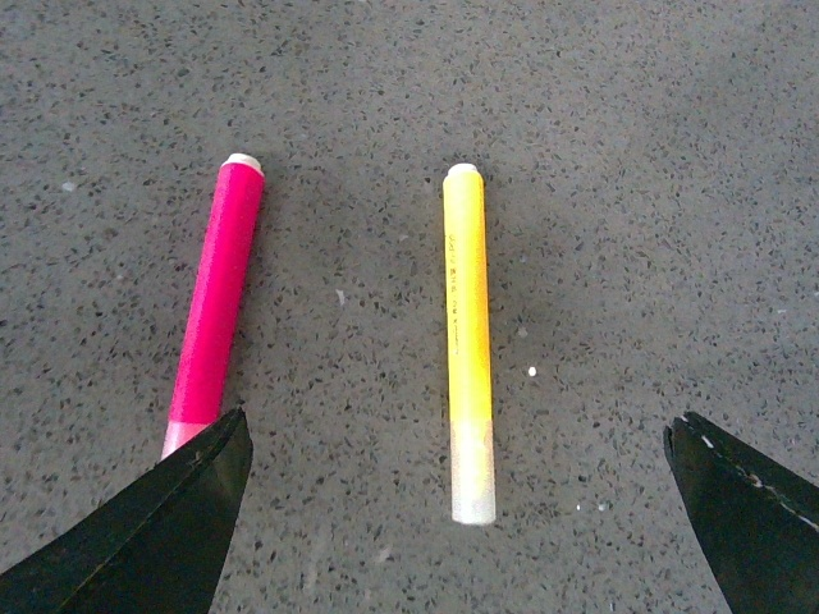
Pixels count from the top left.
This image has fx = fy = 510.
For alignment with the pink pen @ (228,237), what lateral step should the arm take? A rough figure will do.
7 centimetres to the left

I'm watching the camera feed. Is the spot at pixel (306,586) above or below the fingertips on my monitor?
below

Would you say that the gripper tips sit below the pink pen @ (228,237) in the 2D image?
yep

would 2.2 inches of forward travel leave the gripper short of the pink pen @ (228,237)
yep

